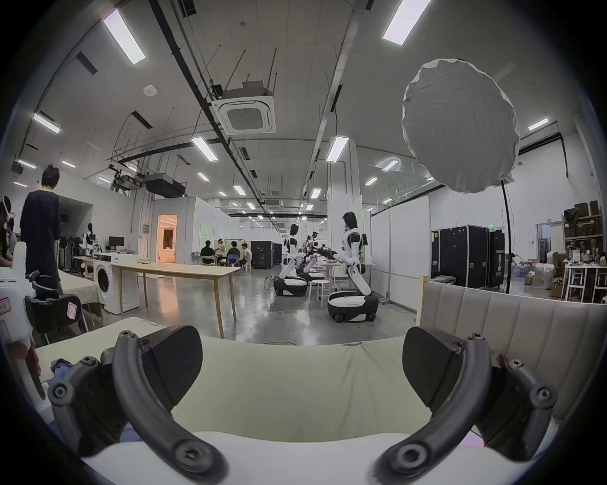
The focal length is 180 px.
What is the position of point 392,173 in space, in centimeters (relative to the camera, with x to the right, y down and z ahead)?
(429.9, -335.0, 755.2)

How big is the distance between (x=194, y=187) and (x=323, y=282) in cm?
867.8

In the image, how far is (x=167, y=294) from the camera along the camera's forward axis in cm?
309.4

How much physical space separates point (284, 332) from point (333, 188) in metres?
5.142

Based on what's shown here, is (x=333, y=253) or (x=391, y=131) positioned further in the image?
(x=391, y=131)

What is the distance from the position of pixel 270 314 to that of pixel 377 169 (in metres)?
7.650

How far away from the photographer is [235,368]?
62.4 centimetres

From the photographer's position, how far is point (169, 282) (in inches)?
166.61

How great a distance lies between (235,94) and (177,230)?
232.64 inches

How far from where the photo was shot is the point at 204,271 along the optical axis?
1.735 m

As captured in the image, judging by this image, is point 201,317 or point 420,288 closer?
point 420,288

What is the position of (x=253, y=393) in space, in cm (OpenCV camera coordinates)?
(-18.2, 54.6, 47.7)

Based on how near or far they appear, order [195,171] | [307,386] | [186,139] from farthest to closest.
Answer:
[195,171], [186,139], [307,386]

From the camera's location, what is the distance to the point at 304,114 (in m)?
4.609

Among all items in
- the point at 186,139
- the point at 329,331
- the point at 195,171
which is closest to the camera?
the point at 329,331

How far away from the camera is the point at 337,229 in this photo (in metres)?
5.897

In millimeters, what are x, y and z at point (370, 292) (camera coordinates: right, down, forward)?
(945, 704, 2366)

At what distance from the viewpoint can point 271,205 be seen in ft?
29.245

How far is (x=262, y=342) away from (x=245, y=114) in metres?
3.403

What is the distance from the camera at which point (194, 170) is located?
24.602ft

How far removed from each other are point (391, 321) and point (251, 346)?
2079 mm

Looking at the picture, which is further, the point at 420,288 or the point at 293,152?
the point at 293,152

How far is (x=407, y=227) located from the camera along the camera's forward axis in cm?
262.1
